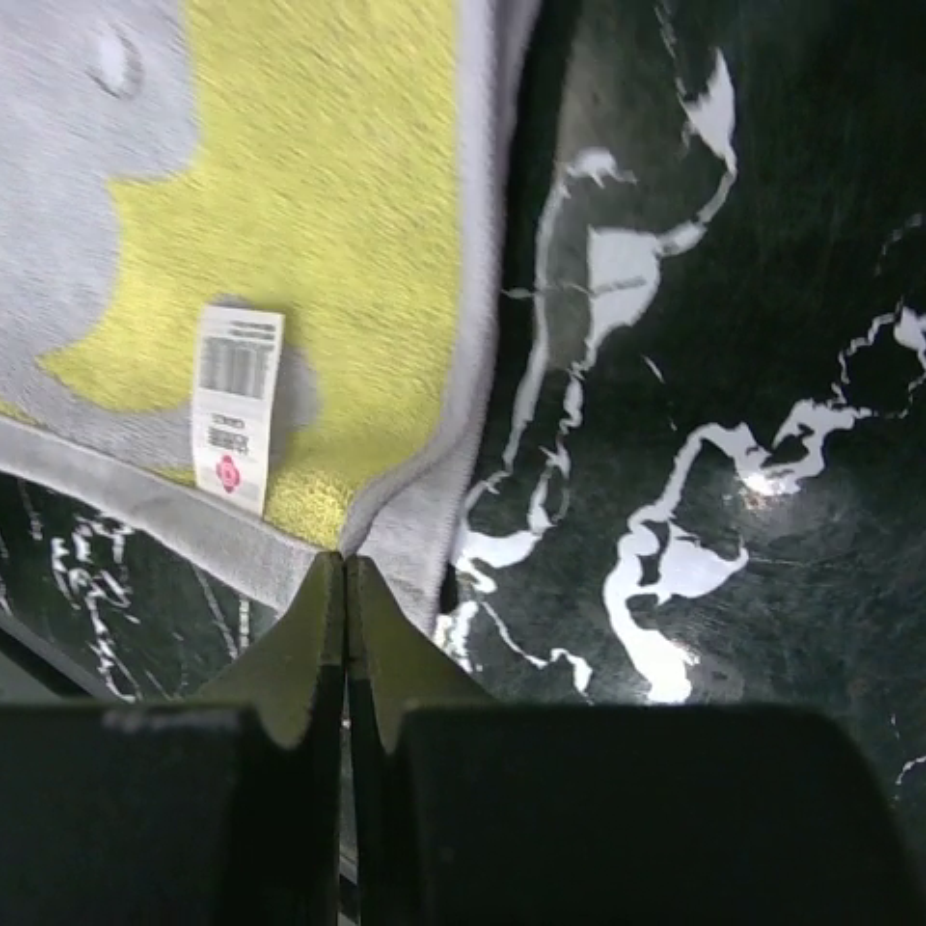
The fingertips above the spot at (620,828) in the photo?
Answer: yes
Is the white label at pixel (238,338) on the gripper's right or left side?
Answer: left
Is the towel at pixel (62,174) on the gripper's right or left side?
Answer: left
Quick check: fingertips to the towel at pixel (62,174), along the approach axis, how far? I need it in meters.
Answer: 0.104 meters
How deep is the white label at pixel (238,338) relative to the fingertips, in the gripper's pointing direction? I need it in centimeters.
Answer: 6.4 centimeters
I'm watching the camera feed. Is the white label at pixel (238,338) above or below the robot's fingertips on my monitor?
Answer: above
